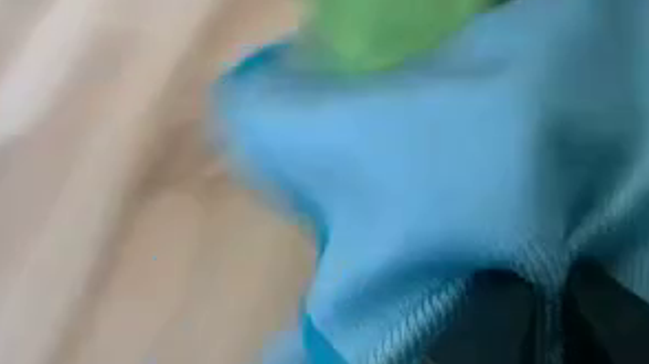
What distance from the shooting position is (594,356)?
0.074m

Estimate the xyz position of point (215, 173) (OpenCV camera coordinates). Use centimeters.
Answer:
(-6.3, -0.6, 46.0)

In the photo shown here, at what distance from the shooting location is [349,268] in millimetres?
112

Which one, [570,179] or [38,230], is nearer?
[570,179]

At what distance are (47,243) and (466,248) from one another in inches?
15.94

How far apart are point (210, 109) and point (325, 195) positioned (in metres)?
0.376

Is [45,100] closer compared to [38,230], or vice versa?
[38,230]

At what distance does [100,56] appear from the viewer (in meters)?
0.532

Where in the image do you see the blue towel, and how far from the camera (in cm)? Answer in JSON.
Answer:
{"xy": [555, 243], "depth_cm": 9.3}

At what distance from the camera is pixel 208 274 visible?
0.425 m

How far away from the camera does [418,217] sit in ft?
0.339

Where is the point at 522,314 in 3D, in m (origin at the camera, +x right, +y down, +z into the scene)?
(0.023, 0.016, 0.082)

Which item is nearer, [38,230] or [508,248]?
[508,248]

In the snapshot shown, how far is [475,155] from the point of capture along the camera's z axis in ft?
0.329

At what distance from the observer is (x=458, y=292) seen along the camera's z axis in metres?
0.098

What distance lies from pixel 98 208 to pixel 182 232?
5.8 centimetres

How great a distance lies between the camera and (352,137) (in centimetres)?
11.8
